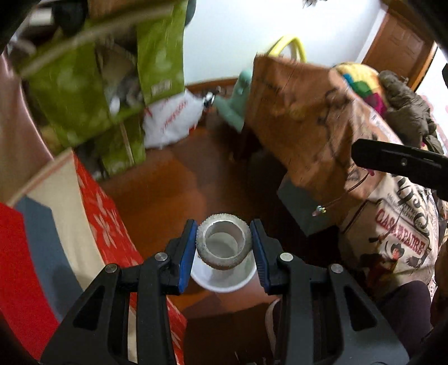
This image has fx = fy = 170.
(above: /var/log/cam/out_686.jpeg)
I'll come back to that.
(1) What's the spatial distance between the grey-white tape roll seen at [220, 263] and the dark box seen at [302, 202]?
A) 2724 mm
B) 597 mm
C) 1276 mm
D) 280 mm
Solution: B
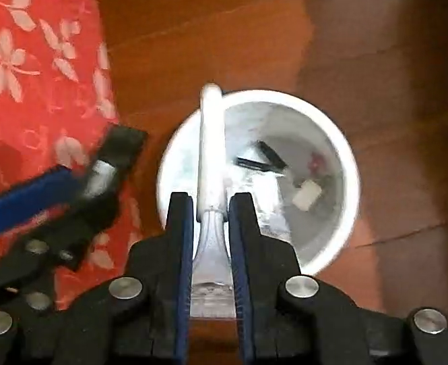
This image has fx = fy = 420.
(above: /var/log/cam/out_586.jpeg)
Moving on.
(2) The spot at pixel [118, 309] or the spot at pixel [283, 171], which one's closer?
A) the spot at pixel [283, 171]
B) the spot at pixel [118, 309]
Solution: B
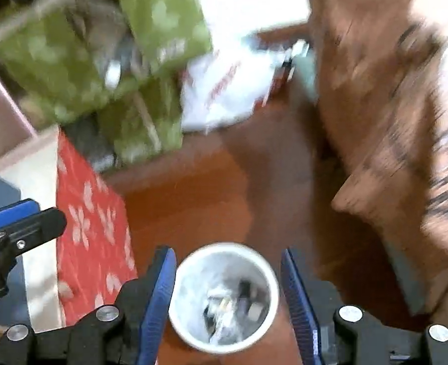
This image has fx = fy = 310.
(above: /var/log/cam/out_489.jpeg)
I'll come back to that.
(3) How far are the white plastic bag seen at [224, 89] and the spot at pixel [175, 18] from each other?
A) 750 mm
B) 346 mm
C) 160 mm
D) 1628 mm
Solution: B
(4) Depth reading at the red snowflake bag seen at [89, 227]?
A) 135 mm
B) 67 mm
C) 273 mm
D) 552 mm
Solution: D
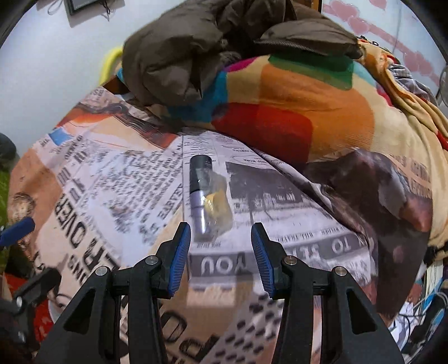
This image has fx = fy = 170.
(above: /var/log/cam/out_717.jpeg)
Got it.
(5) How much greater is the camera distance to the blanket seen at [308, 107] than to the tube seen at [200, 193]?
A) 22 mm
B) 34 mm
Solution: B
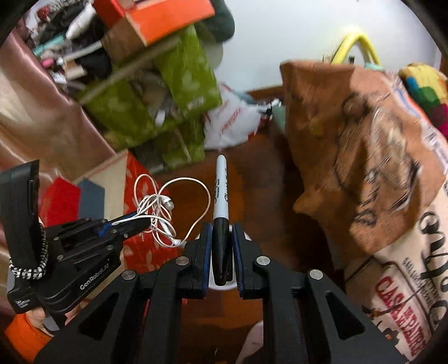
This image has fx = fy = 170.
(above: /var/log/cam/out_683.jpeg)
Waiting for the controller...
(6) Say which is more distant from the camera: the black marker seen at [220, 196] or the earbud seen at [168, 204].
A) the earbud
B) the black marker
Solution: A
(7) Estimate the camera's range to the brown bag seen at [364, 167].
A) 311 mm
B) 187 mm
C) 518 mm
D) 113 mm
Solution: B
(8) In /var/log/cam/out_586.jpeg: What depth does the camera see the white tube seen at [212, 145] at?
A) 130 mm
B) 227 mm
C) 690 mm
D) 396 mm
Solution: A
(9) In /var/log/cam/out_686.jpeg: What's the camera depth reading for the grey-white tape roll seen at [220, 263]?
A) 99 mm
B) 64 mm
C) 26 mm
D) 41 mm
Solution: A
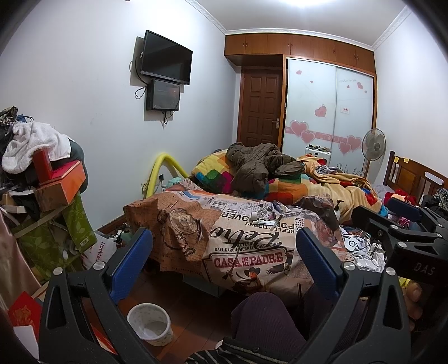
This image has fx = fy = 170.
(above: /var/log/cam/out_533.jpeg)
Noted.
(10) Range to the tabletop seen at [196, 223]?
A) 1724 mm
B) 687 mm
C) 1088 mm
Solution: B
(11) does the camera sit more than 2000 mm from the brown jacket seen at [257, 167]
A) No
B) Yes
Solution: A
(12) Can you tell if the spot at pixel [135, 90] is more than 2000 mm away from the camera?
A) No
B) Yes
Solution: A
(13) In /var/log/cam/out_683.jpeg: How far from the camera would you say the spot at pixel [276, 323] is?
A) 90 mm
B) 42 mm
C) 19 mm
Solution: B
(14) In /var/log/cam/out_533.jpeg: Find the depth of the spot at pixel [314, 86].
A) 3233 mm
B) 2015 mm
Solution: B
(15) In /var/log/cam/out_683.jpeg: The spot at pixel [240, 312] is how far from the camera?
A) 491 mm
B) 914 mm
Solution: A
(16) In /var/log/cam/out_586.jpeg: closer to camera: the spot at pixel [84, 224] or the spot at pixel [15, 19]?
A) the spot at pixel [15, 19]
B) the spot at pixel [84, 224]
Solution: B
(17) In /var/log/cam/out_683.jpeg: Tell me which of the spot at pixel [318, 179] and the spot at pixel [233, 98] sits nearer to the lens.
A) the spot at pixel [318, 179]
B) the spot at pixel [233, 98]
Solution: A
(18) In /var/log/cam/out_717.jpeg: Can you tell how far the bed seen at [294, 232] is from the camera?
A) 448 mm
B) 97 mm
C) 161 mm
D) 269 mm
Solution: C
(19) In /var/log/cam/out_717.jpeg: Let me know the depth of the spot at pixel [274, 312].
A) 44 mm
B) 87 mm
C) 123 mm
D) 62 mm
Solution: C
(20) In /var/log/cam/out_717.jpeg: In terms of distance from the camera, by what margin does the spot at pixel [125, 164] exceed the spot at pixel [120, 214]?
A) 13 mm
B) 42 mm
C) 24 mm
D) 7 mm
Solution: B
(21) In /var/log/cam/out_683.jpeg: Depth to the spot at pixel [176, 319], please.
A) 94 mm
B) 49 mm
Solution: B
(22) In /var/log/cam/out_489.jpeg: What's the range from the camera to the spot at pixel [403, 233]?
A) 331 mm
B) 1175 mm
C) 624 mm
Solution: A
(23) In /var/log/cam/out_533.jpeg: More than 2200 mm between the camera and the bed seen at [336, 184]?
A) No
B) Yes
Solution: A
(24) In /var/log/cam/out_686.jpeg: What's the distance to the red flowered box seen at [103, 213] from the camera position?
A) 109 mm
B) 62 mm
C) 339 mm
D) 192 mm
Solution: C
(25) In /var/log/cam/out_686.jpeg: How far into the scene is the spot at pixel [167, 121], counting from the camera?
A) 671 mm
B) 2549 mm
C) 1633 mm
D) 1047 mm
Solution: A
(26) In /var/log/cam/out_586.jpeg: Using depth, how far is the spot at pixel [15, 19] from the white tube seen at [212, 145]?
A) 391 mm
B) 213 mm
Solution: A
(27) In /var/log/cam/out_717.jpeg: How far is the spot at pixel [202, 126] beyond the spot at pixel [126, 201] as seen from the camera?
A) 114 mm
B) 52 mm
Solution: A
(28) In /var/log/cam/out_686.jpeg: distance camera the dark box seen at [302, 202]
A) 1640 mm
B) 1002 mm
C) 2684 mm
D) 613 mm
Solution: D
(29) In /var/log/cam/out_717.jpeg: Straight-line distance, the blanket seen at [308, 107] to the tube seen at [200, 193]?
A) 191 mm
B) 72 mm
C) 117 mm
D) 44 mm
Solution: A
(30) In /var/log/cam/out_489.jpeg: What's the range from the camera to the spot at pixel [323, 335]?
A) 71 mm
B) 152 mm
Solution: A
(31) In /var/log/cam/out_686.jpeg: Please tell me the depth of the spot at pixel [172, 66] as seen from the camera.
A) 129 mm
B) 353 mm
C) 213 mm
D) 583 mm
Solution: B
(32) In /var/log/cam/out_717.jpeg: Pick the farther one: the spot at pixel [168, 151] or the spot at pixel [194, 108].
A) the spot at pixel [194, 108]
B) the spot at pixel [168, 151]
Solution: A
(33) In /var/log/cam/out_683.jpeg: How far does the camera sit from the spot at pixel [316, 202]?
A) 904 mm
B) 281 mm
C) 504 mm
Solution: B
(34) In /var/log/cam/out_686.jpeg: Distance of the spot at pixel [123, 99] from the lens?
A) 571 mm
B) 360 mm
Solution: B
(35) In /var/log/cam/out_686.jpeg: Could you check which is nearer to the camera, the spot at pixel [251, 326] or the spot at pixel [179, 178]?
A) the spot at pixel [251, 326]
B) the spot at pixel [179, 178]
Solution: A
